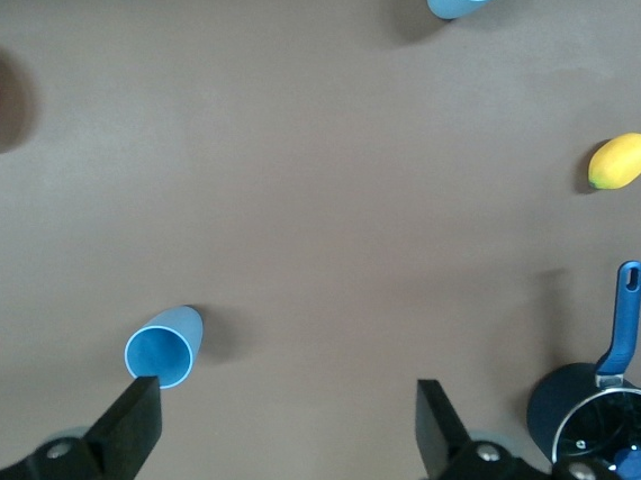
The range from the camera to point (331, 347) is 0.624 metres.
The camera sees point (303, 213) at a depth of 0.585 metres.
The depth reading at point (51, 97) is 0.545 metres.
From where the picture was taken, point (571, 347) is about 0.639 metres away.
